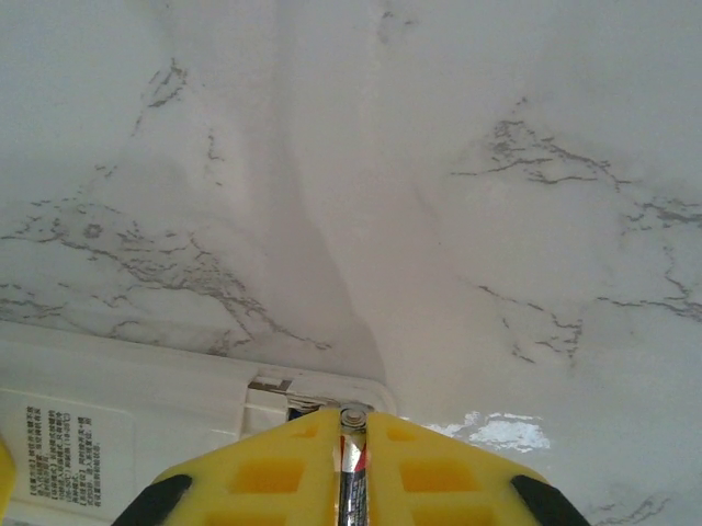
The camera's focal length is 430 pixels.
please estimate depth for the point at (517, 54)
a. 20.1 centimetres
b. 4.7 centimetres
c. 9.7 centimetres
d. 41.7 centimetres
c.
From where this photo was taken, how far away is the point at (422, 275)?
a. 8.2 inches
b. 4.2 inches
b.
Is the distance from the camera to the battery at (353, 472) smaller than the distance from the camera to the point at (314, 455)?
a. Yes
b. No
b.
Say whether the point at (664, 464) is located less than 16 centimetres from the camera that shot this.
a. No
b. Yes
b.
